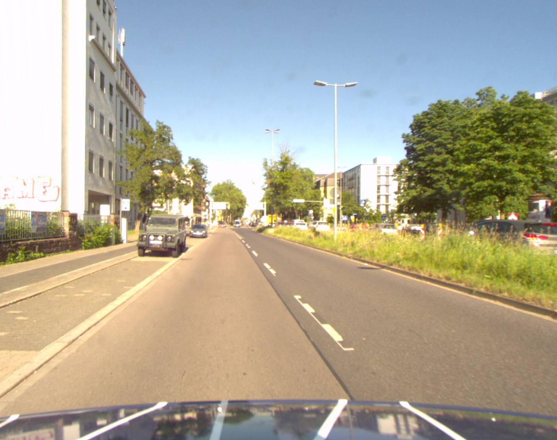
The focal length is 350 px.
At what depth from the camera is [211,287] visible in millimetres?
8788

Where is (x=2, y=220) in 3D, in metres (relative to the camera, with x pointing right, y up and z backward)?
(-9.18, -0.02, -10.29)

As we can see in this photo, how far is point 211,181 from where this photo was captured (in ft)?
107

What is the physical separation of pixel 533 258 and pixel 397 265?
3.28 metres

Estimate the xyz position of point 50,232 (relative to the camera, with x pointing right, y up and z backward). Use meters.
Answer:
(-9.80, -0.52, -13.60)

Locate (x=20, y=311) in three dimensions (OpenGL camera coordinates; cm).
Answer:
(-485, -171, -585)

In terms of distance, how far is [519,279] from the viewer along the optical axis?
7468 mm

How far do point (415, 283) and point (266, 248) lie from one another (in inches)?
495

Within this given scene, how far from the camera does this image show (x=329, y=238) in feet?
66.9

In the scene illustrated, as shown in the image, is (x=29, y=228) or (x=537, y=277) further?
(x=29, y=228)

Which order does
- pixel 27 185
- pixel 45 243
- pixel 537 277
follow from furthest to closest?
pixel 27 185 → pixel 45 243 → pixel 537 277

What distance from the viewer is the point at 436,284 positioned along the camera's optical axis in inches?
357

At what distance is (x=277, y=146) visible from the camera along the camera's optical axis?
40529 millimetres

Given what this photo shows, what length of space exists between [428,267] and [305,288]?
11.6ft

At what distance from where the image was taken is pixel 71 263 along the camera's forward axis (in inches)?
463

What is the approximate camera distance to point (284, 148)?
43871mm

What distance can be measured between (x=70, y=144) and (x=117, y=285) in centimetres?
2002

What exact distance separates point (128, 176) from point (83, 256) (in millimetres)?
28180

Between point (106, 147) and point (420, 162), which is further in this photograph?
point (420, 162)

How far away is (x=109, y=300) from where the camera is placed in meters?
7.23

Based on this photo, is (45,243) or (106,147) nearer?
(45,243)

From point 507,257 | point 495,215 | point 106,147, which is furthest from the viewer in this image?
point 495,215

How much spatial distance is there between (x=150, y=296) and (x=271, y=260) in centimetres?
790
